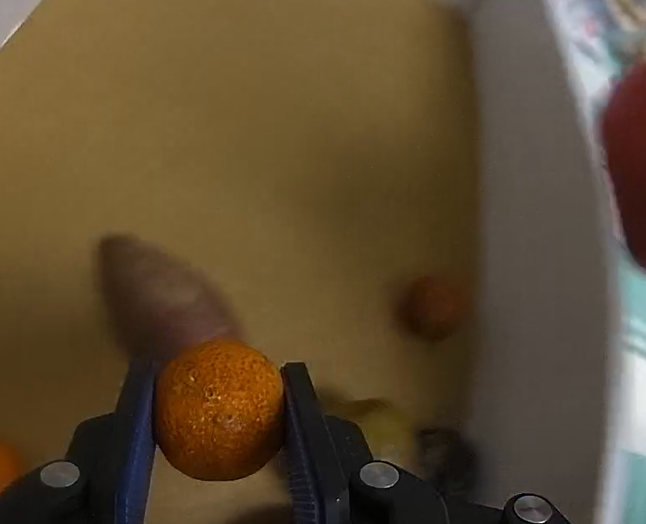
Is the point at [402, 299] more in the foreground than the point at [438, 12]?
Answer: Yes
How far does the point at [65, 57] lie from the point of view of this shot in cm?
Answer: 23.2
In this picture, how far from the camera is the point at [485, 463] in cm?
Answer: 22.1
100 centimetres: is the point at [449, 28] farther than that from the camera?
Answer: No
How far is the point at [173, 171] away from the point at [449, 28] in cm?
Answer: 28.5
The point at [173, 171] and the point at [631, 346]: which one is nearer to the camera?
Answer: point at [173, 171]
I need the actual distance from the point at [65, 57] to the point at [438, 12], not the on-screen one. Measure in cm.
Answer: 30.9
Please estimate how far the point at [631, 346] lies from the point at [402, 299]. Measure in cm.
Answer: 22.6
